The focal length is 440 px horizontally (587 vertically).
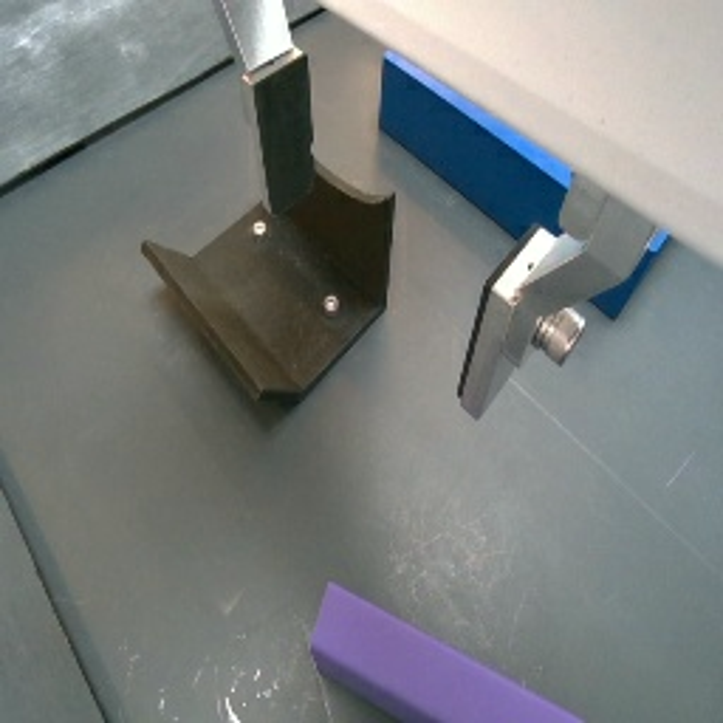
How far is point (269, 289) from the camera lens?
300 millimetres

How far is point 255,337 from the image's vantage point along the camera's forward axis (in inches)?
11.01

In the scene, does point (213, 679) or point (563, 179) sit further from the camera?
point (563, 179)

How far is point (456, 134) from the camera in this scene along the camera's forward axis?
0.332 metres

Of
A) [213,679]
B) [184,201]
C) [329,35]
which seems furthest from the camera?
[329,35]

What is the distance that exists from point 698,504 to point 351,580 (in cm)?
19.8

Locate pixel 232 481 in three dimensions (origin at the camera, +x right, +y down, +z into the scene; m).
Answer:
(-0.068, 0.051, 0.248)

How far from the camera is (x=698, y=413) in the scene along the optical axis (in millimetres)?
270

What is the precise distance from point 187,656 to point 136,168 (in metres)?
0.294

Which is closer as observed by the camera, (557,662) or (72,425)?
(557,662)

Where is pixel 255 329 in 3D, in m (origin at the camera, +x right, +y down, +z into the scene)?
(-0.063, -0.016, 0.286)

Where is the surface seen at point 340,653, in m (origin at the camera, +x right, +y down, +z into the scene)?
(-0.005, 0.082, 0.164)

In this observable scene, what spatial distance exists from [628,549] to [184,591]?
0.234 m

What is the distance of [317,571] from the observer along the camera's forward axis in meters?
0.228

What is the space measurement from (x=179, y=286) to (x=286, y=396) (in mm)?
81

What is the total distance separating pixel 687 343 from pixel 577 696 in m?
0.196

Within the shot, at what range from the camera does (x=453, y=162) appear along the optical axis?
1.138 ft

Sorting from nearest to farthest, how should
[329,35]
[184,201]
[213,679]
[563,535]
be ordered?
[213,679], [563,535], [184,201], [329,35]

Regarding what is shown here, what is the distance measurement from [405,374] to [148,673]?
7.19 inches

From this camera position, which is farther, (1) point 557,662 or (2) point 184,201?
(2) point 184,201

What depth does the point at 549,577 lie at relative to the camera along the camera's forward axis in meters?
0.227

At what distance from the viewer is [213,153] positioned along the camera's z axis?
1.227 ft

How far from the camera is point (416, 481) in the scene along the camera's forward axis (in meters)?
0.250
